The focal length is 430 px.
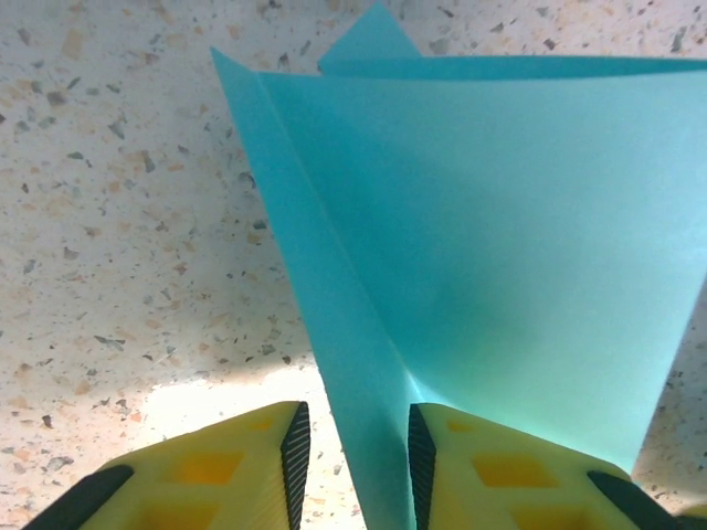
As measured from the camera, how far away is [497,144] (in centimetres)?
10.2

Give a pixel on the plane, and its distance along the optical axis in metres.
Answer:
(486, 243), 0.108 metres

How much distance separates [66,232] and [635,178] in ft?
0.452

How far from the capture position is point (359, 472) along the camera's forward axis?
0.099 metres

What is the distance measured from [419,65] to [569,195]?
0.049m

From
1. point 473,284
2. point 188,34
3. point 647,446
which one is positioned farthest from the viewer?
point 647,446

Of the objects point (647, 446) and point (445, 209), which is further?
point (647, 446)

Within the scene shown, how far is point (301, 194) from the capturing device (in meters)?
0.101

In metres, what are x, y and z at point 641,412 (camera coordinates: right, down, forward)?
(0.091, 0.047, 0.134)

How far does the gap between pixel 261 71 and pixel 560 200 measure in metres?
0.078

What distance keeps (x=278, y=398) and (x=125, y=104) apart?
0.078 m

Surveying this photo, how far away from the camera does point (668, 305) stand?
4.95 inches

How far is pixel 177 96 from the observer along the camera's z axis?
9.2 cm

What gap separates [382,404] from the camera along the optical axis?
108 millimetres

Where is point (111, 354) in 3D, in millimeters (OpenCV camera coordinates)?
(-59, 22, 103)

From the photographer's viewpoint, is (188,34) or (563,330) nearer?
(188,34)

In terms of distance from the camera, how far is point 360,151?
10.0cm

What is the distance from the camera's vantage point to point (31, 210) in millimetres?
92
